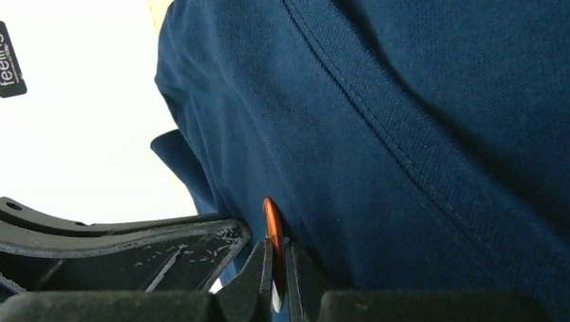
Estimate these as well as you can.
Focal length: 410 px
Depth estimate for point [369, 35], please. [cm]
The depth is 7 cm.
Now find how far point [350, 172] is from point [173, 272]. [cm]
About 13 cm.
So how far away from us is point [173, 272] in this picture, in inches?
The depth is 8 in.
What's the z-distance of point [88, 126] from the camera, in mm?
It's 277 mm away.
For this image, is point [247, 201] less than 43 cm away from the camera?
yes
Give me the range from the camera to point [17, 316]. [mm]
Point [17, 316] sits about 33 mm away.
